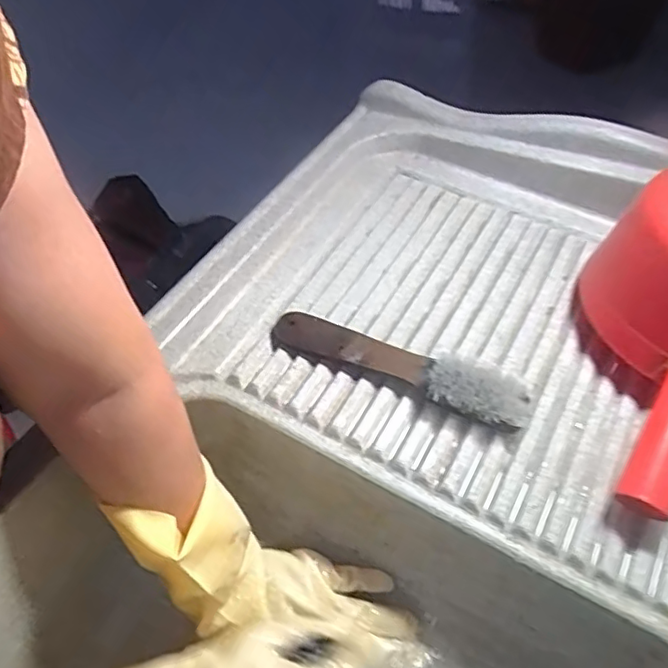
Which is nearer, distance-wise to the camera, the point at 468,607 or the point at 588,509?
the point at 588,509

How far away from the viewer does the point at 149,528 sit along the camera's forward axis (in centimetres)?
37.3

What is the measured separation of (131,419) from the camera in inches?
13.34

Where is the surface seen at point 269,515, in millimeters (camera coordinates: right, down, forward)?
(-57, 162, 516)

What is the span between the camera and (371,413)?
444 mm

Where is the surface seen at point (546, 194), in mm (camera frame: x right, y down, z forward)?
(213, -140, 579)

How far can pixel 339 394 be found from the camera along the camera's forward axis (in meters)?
0.454

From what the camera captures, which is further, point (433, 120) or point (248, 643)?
point (433, 120)

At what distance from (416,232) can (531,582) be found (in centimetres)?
32.5

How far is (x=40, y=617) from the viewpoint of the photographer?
1.401ft

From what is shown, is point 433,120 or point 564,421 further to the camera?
point 433,120

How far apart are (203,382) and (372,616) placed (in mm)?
229

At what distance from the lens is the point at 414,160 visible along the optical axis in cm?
62.5

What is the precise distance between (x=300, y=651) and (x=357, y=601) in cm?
8.1

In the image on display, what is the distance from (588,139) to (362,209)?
222 mm

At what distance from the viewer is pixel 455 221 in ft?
1.867

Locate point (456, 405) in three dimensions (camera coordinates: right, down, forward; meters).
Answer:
(0.090, 0.053, 0.427)

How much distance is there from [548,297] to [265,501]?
30.7cm

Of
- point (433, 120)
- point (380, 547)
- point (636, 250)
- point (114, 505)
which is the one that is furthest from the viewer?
point (433, 120)

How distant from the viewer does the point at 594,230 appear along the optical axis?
55.7 centimetres

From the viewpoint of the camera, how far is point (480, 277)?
0.526 m

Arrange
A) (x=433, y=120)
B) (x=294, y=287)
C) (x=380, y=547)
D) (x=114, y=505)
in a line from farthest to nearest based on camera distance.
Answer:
(x=433, y=120) → (x=294, y=287) → (x=380, y=547) → (x=114, y=505)

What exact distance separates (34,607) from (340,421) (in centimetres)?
25.9
